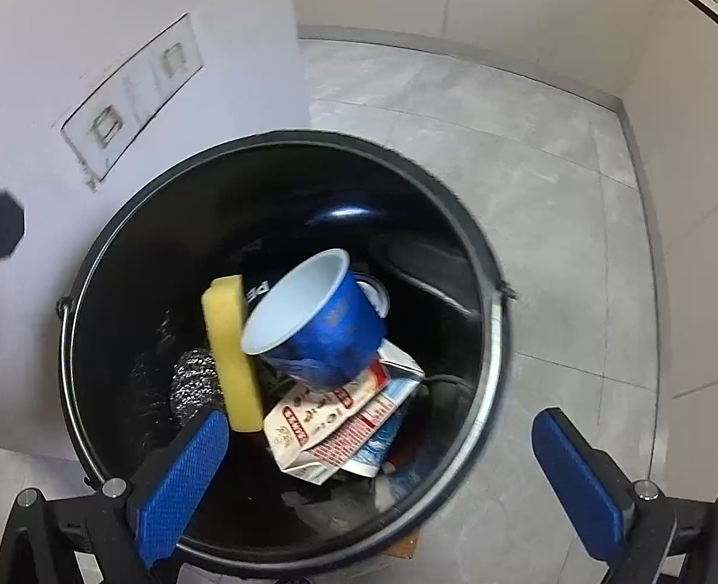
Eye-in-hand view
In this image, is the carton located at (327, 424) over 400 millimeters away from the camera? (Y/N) N
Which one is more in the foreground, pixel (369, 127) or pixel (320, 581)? It looks like pixel (320, 581) is nearer.
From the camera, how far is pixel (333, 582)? Depth: 625 millimeters.
